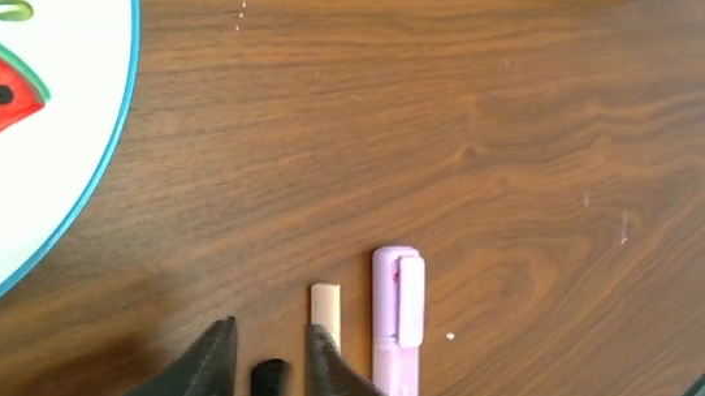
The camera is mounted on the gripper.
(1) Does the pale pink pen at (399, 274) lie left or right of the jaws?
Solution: right
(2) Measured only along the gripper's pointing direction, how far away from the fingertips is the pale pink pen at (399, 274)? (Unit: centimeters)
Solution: 6.0
